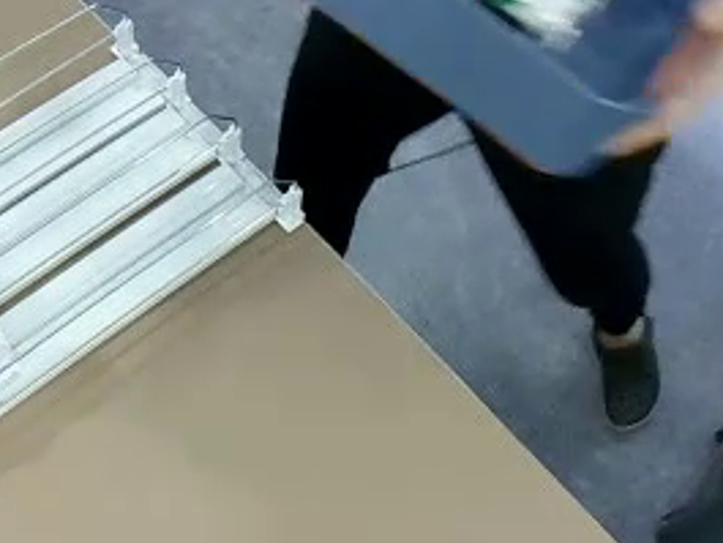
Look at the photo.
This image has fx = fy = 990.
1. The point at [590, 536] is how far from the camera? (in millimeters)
708 millimeters
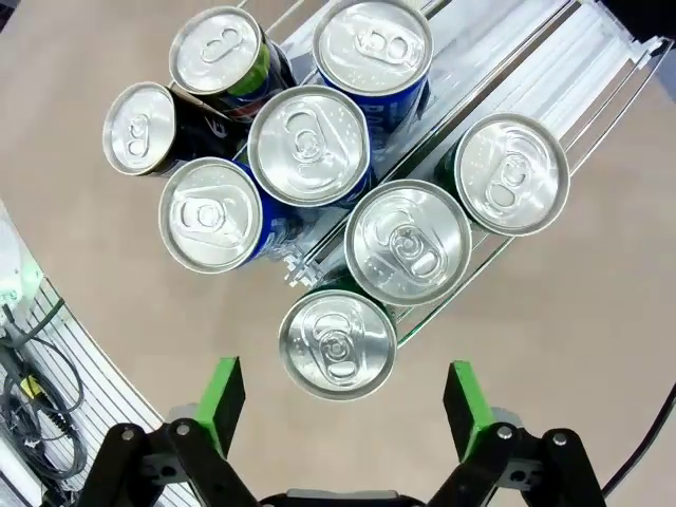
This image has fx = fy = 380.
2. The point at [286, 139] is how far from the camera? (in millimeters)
150 millimeters
